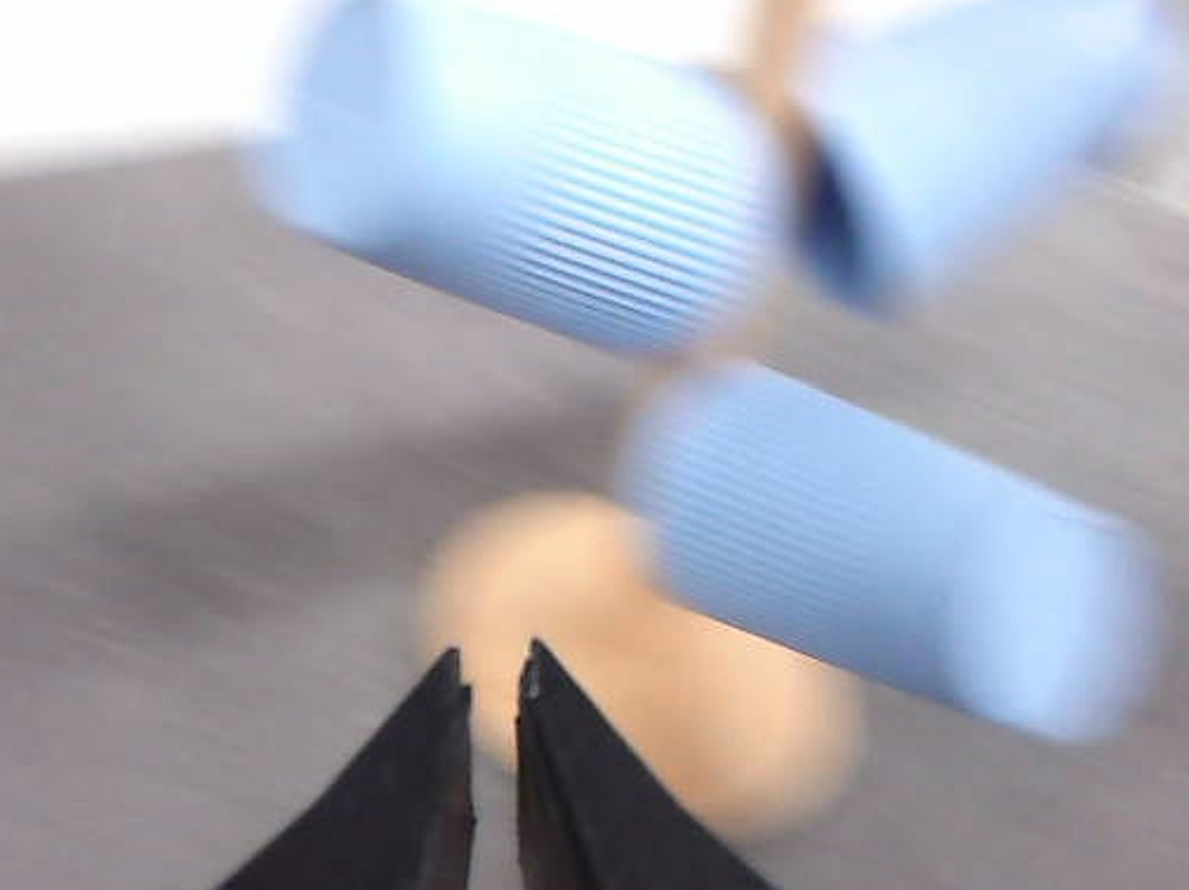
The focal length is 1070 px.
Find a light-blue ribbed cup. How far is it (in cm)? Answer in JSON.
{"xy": [811, 521], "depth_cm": 26.9}
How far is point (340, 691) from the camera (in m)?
0.406
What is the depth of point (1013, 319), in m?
0.691
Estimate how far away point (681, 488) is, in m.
0.288
